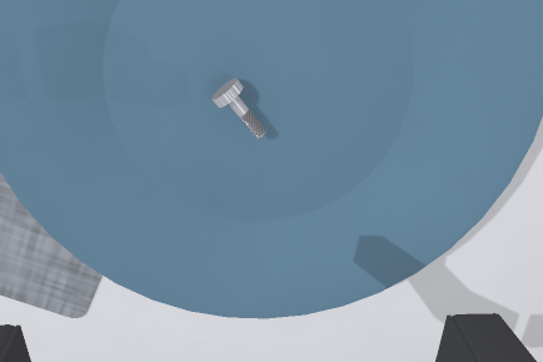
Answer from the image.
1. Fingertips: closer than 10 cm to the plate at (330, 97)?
No
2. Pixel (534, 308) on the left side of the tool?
No
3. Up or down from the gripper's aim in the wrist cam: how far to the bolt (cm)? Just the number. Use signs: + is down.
-0.6
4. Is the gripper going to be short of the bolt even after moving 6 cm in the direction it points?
Yes
